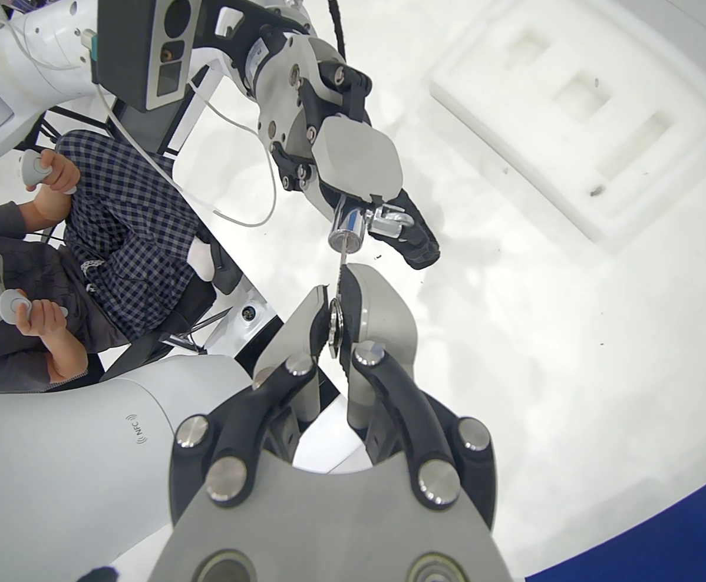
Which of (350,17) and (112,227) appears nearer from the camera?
(350,17)

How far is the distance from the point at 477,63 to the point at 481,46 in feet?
0.075

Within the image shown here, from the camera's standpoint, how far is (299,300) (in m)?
0.505

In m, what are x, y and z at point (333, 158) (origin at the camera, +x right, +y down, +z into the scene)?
(-0.010, -0.067, 0.141)

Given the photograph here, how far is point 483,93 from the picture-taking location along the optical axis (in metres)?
0.349

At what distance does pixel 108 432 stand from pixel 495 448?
50.4 cm

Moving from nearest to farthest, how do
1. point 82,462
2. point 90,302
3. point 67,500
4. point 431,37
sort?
point 67,500 < point 82,462 < point 431,37 < point 90,302

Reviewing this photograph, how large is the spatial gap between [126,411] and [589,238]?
0.619m

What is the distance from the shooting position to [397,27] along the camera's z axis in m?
0.404

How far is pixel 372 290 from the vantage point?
0.358 feet

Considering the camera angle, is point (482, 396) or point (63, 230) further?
point (63, 230)

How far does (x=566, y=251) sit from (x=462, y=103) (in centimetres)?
23.7

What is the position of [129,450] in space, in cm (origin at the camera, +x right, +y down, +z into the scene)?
(-25.3, 18.2, 30.0)

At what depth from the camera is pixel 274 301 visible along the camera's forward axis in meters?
0.524

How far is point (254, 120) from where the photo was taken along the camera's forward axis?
19.71 inches

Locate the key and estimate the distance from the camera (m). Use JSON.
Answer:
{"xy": [336, 323], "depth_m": 0.121}

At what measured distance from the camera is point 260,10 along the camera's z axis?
0.172 metres

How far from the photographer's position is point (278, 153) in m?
0.190
